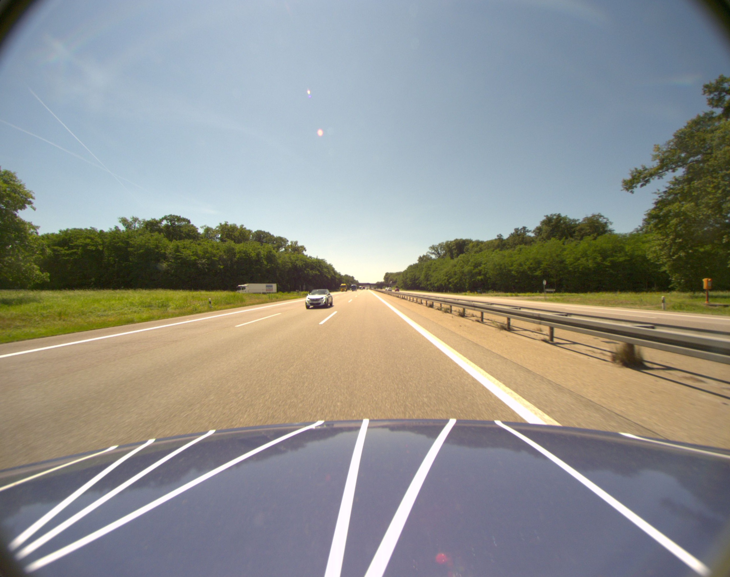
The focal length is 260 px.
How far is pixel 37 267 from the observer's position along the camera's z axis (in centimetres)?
2009

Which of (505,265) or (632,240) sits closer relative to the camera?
(632,240)

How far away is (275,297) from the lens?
4287 centimetres

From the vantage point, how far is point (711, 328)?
407 inches

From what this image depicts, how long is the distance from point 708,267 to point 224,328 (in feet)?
140

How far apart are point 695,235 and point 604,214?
69.2 meters

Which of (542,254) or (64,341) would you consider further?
(542,254)

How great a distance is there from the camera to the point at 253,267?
255 feet

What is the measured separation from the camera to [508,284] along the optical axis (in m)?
73.4

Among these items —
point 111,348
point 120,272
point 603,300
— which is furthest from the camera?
point 120,272

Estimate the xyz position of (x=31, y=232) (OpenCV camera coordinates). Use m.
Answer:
(-25.64, -4.46, 19.61)

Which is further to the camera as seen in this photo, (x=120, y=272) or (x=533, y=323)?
(x=120, y=272)

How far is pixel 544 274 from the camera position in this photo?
7259cm

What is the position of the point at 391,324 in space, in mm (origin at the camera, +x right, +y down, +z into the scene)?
(1085, 1448, 11046)

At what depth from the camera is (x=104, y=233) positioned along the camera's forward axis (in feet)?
207

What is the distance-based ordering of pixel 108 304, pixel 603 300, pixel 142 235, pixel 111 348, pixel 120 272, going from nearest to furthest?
pixel 111 348, pixel 108 304, pixel 603 300, pixel 120 272, pixel 142 235

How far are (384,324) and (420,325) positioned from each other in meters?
1.57

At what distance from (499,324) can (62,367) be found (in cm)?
1346

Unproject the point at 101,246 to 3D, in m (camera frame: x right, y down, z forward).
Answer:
(-63.16, -10.56, 61.13)

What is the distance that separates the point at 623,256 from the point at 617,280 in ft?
18.5

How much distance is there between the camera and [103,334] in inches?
437

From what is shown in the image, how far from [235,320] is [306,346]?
9272mm

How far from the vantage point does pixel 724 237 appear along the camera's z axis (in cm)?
2335
